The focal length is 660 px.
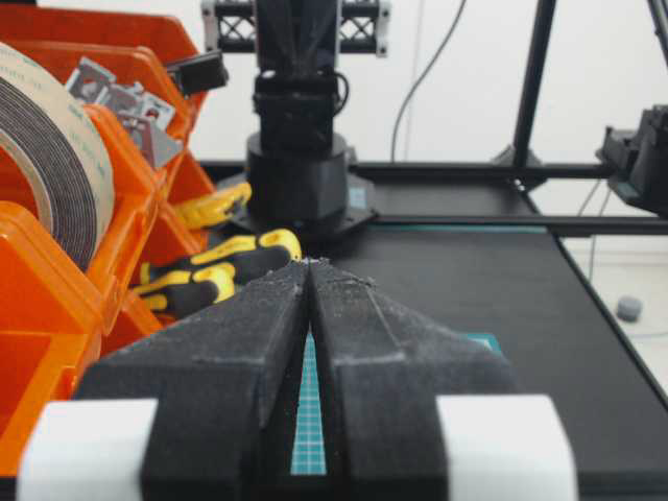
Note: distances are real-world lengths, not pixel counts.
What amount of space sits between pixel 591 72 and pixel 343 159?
1609 mm

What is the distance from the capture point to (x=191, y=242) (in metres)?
0.466

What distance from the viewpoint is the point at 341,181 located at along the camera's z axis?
777 millimetres

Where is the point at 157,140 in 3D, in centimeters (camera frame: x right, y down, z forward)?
(-8.4, -5.4, 33.9)

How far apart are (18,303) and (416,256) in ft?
1.853

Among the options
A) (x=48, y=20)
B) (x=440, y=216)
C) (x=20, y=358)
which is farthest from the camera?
(x=440, y=216)

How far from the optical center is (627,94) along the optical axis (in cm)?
213.4

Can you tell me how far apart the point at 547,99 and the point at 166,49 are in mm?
1831

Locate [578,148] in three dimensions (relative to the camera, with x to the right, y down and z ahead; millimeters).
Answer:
(853, -324, 2200)

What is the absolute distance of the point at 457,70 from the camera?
2.050 m

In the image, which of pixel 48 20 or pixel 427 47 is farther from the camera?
pixel 427 47

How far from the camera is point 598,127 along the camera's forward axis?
217.5 cm

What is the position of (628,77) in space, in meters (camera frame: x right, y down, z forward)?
(0.979, -0.538, 2.108)

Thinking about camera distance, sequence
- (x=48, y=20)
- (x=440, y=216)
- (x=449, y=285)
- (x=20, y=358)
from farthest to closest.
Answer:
(x=440, y=216), (x=449, y=285), (x=48, y=20), (x=20, y=358)

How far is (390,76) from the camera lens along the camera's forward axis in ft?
6.777

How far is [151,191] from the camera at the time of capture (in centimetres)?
31.1

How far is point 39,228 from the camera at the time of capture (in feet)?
0.709

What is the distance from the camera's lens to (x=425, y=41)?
80.17 inches

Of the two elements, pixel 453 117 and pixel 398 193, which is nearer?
pixel 398 193

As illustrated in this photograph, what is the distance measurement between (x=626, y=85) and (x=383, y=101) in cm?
78.5

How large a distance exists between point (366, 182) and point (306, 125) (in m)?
0.177

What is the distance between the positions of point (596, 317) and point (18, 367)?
0.564 m

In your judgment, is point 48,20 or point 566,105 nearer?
point 48,20
